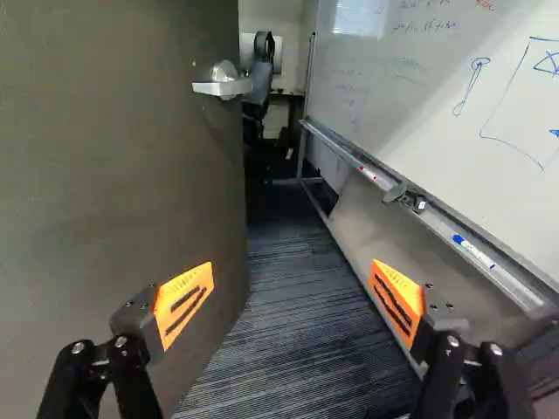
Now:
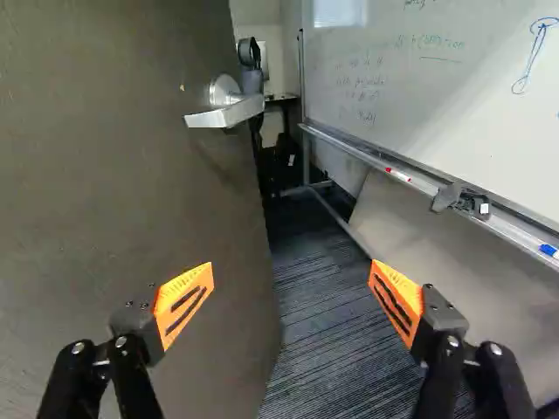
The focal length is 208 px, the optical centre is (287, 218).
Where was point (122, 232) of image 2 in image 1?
[140, 149]
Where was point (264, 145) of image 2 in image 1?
[265, 135]
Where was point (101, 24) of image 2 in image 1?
[151, 15]
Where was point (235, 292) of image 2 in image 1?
[211, 233]
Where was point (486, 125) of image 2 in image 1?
[433, 137]
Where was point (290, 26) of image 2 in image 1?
[308, 28]
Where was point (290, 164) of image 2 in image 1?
[288, 157]
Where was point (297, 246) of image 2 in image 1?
[278, 229]
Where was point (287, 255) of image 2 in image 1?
[268, 235]
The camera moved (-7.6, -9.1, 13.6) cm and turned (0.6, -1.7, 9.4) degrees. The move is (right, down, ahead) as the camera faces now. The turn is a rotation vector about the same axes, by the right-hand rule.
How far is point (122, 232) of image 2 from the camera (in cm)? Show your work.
In image 1: (140, 149)
Lens distortion: small
With the camera's turn undone = (140, 149) rotated by (-0.6, 1.7, -9.4) degrees = (141, 177)
Shift in y = 177 − 232 = -55 px
Pixels from centre = 177 − 218 = -41 px
Depth = (focal length × move down − pixels from centre × move ahead) / shift = (208 × (-9.1) − (-41) × 13.6) / (-55) = (-1892.8 − (-557.6)) / (-55) = -1335.2 / (-55) = 24.3 cm
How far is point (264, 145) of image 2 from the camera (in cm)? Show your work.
In image 1: (265, 135)
Lens distortion: small
With the camera's turn undone = (265, 135) rotated by (-0.6, 1.7, -9.4) degrees = (258, 142)
Shift in x = 258 − 264 = -6 px, too small to triangulate
Depth ≈ 297.4 cm
